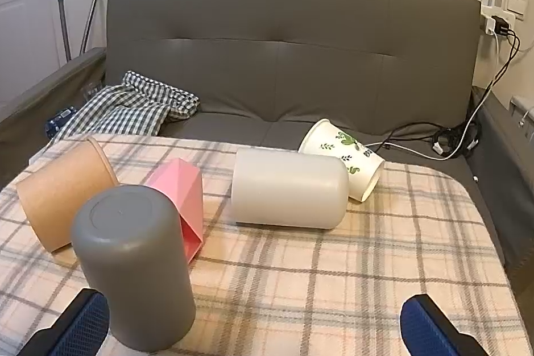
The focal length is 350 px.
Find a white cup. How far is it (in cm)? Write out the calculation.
Pixel: (324, 137)
Edge pixels: (305, 135), (375, 184)
Apparent size = √((375 − 305)² + (184 − 135)²) = 85 px
True size ≈ 9.0 cm
Distance = focal length × true size ÷ apparent size = 350 × 9.0 ÷ 85 = 37.1 cm
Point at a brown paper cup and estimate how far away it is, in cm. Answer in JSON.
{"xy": [52, 193], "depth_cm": 26.5}
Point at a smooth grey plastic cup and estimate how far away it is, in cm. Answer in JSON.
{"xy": [128, 245], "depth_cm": 17.7}
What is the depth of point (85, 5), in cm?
107.9
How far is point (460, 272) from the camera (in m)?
0.29
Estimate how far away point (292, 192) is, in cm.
30.3
